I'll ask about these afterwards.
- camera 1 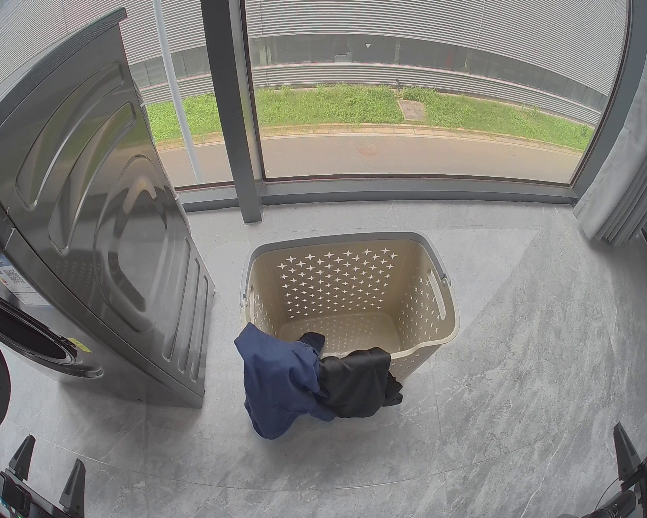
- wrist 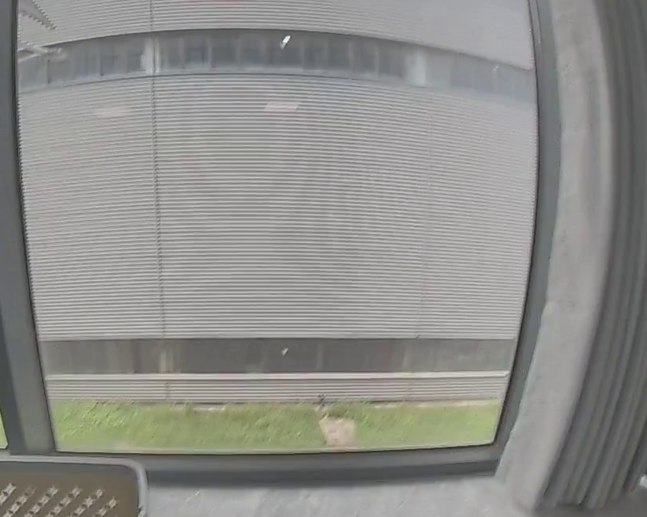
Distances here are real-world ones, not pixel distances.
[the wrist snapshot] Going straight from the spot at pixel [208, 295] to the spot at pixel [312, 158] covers 43.9 centimetres.
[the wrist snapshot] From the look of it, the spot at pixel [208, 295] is 102.8 centimetres from the camera.
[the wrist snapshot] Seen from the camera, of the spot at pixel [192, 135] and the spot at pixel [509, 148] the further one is the spot at pixel [509, 148].
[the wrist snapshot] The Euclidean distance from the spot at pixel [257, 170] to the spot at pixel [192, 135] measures 18.1 centimetres.
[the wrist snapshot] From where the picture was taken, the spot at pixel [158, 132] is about 96.4 centimetres away.
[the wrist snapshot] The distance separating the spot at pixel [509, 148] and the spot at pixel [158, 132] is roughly 95.7 centimetres.
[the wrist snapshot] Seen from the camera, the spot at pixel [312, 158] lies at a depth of 106.8 centimetres.
